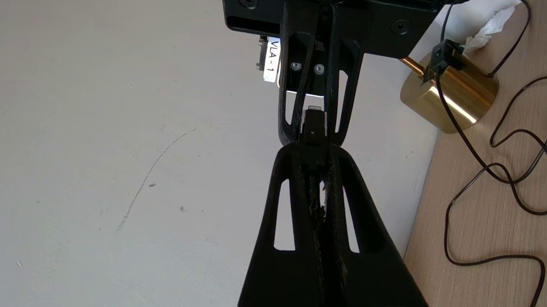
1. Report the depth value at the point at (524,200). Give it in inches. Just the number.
13.8
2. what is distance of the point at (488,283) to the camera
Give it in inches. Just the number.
13.3
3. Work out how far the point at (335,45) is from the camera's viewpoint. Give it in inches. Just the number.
5.7
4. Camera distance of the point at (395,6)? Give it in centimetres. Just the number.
15.6
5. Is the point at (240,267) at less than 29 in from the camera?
yes
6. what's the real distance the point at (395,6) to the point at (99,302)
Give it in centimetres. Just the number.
39.8
